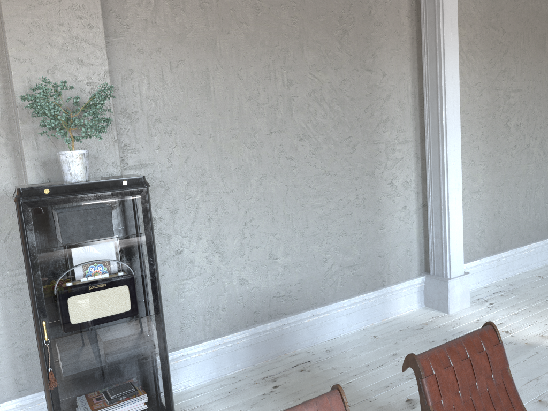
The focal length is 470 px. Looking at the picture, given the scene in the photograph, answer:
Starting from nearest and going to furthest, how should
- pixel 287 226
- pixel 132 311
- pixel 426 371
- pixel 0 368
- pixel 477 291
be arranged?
1. pixel 426 371
2. pixel 132 311
3. pixel 0 368
4. pixel 287 226
5. pixel 477 291

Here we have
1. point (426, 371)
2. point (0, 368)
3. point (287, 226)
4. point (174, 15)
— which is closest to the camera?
point (426, 371)

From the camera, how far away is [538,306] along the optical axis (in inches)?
161

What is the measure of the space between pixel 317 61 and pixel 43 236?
226cm

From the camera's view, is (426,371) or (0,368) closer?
(426,371)

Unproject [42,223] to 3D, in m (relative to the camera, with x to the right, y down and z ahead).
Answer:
(-1.11, 0.08, 2.09)

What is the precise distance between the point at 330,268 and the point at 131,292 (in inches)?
70.2

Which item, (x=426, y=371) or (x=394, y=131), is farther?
(x=394, y=131)

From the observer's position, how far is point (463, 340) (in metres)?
2.01

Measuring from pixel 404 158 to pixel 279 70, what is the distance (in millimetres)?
1382

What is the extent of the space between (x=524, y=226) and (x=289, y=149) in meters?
3.03

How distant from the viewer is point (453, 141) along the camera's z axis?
3.95 metres

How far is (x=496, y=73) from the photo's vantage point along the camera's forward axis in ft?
15.1

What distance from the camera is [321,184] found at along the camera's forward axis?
3.62 m

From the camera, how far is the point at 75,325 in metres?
2.19

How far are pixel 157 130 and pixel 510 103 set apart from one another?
3.58 meters

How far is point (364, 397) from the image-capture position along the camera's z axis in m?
2.88

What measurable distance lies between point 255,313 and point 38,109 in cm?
199

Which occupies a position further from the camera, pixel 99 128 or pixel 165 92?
pixel 165 92

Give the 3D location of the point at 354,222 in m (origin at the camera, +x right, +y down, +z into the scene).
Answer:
(0.48, 0.14, 3.82)

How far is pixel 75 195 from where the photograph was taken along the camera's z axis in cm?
215

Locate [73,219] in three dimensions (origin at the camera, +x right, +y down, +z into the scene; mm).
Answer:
(-1005, 64, 2156)

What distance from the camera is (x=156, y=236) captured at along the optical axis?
2.98 metres
